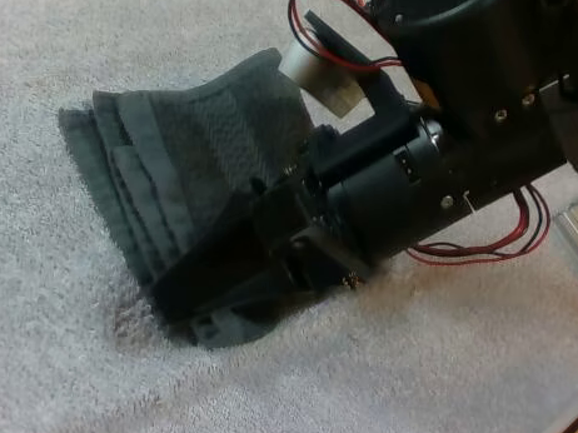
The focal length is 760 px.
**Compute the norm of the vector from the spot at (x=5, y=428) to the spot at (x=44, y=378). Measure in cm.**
Around 2.5 centimeters.

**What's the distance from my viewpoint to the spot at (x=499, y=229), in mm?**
Approximately 536 millimeters.

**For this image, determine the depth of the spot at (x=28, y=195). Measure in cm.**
I'd say 35.0 centimeters.

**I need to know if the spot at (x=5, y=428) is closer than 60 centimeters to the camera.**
Yes.

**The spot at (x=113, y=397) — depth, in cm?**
Somewhere near 33.2 centimeters.

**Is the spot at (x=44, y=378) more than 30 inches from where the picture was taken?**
No.

